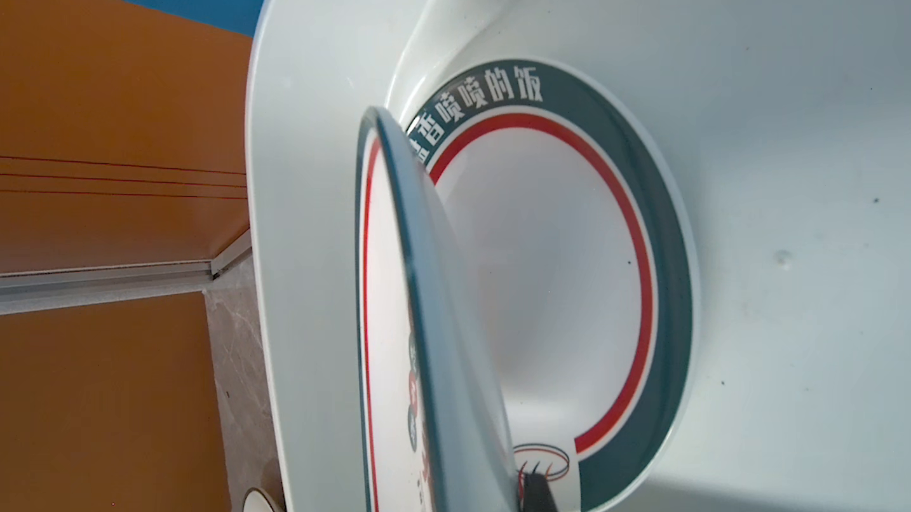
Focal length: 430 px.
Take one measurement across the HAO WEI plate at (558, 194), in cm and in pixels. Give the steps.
Actual size ≈ 16.4 cm
Edges: (505, 60), (645, 474)
Size in the image = √((645 − 505)² + (474 − 60)²) = 437 px
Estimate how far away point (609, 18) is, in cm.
16.9
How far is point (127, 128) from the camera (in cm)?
29.9
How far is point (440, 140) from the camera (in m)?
0.224
